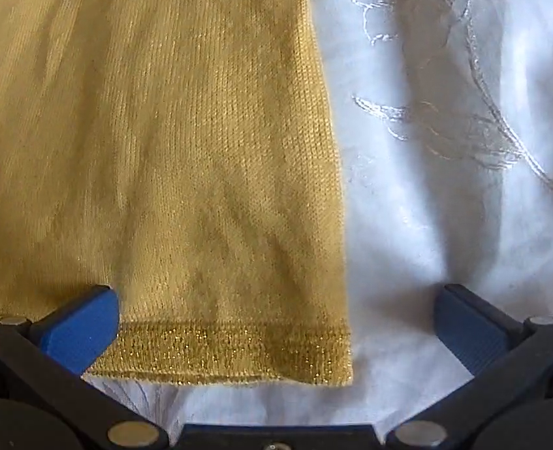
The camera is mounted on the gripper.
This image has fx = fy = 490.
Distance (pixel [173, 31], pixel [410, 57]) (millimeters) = 79
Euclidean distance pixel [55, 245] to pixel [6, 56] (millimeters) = 95
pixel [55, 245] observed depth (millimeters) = 158
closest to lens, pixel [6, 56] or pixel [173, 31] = pixel [173, 31]
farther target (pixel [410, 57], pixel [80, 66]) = pixel [80, 66]
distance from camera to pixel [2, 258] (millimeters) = 165
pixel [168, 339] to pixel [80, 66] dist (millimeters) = 104
